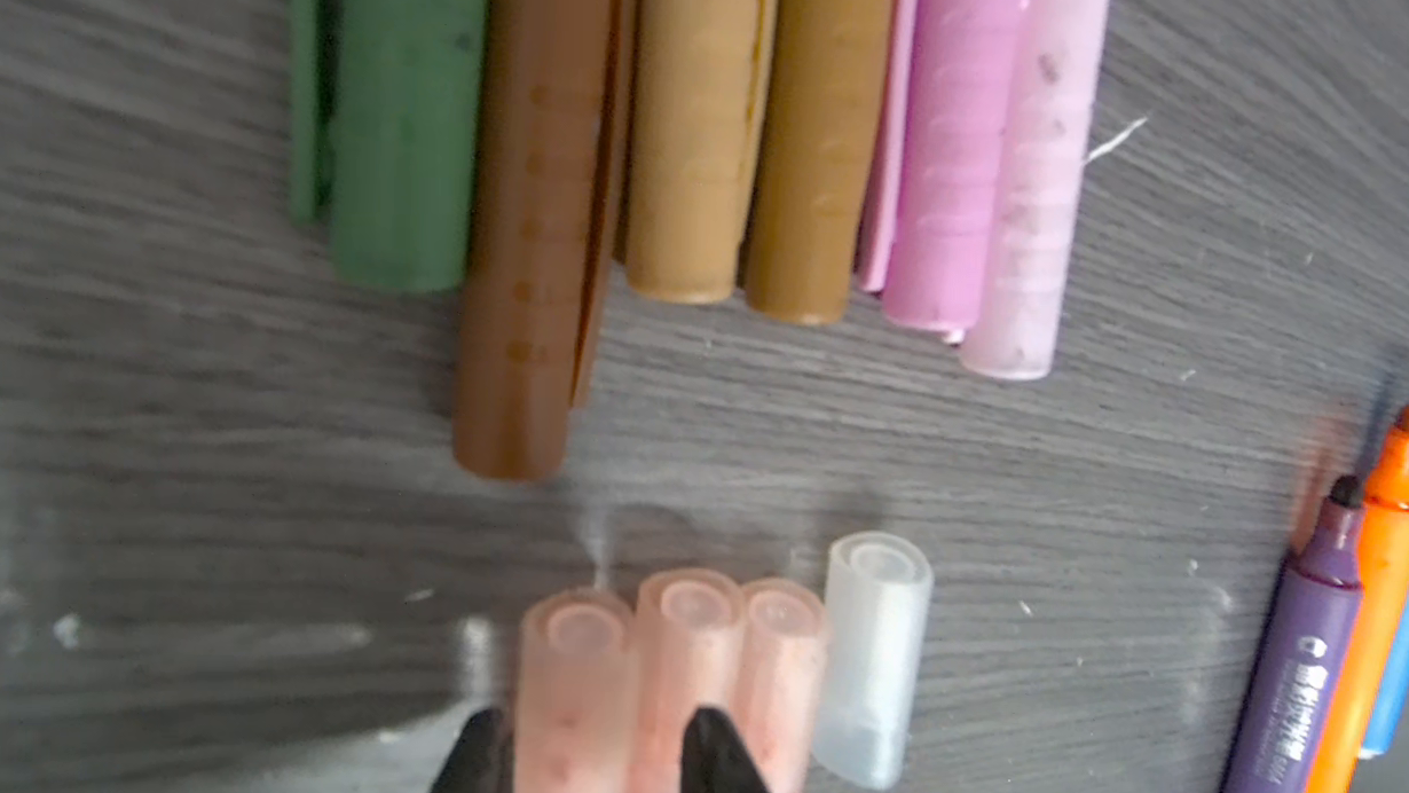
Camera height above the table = 8.5 cm.
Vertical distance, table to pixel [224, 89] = 0.0 cm.
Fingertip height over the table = 1.6 cm.
